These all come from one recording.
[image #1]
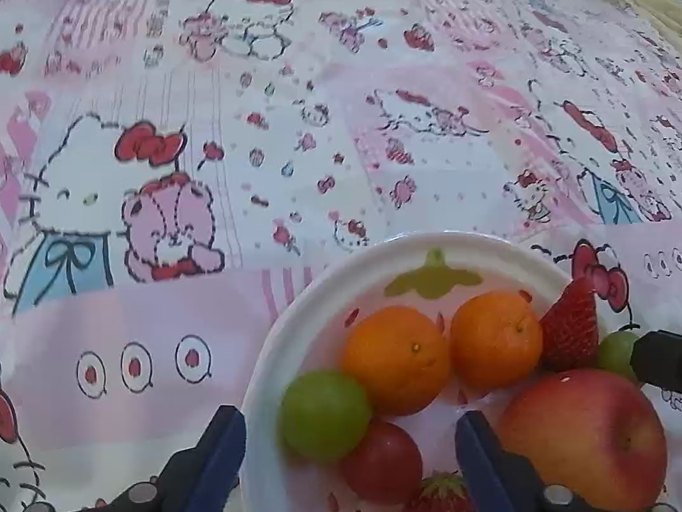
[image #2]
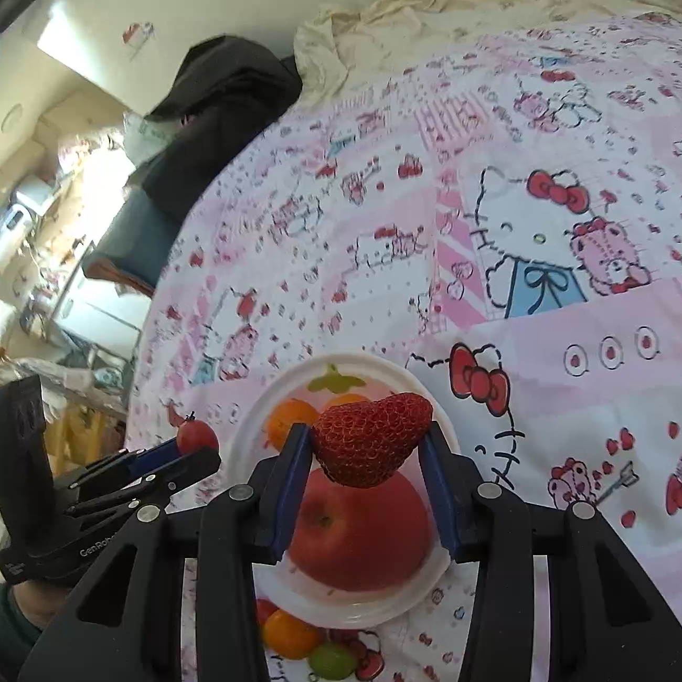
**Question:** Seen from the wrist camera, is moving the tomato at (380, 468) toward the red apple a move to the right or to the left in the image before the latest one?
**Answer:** right

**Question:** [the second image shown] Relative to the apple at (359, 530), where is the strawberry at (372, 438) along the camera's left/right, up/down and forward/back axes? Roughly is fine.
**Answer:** right 0 inches, then up 2 inches, then back 1 inch

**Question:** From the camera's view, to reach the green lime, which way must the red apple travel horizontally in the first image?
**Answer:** left

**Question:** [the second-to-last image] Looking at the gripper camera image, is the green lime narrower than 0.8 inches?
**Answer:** no

